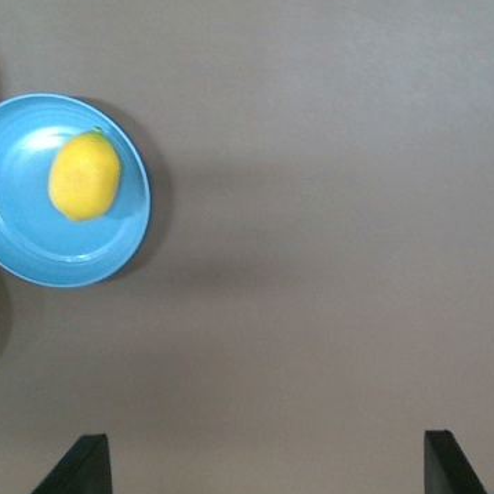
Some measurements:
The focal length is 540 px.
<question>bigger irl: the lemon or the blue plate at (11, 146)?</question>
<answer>the blue plate</answer>
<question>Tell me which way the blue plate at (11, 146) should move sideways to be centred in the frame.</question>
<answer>right</answer>
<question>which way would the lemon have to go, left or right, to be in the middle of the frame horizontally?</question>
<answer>right</answer>
